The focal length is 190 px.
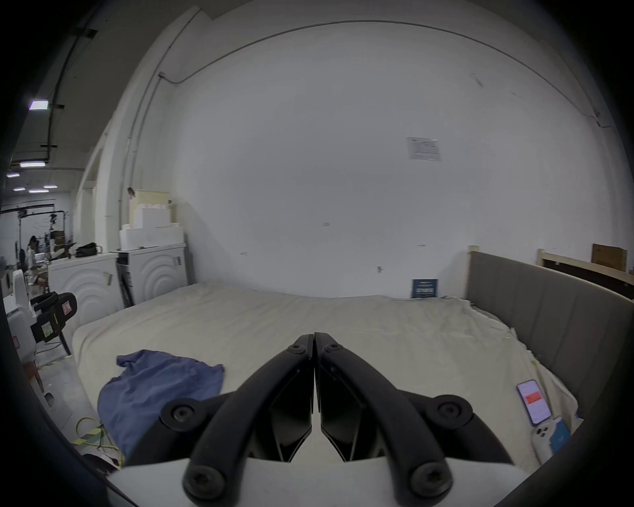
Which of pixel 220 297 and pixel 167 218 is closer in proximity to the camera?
pixel 220 297

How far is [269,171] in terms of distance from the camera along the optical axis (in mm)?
1230

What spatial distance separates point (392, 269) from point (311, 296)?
56.4cm

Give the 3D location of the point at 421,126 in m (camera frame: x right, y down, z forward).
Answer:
(0.699, -0.852, 0.939)

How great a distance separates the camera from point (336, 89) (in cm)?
103.0

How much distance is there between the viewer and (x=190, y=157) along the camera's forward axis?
141.0 cm

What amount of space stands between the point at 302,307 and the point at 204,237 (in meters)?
1.099

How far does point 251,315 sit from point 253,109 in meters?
1.561

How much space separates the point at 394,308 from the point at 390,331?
0.254m

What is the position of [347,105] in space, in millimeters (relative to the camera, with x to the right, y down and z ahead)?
(211, -1041, 1035)

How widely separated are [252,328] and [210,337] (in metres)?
0.187

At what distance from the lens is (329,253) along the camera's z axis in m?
1.196

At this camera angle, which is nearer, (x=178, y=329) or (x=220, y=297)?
(x=178, y=329)

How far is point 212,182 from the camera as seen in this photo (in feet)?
4.487

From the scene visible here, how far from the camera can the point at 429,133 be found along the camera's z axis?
36.75 inches

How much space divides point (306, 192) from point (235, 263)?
768 millimetres

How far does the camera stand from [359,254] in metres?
1.151

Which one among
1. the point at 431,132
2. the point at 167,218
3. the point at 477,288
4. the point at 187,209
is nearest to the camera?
the point at 477,288

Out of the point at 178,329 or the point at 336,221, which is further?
the point at 336,221

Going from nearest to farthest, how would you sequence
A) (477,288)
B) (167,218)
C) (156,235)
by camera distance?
(477,288)
(156,235)
(167,218)

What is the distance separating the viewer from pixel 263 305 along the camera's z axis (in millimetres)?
1002

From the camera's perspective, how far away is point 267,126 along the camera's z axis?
1190 mm

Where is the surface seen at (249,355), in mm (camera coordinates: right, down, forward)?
(-227, 343, 546)
